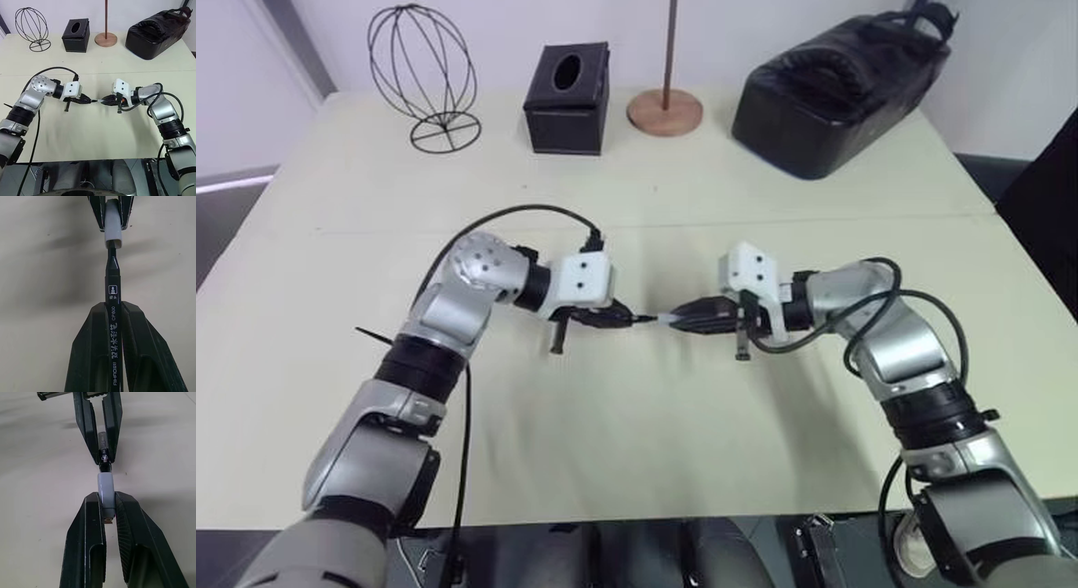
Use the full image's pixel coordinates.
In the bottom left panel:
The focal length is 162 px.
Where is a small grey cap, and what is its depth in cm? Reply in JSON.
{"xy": [105, 489], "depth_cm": 9.4}
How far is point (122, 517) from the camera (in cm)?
7.4
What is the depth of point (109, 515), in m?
0.090
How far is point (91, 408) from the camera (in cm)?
13.3
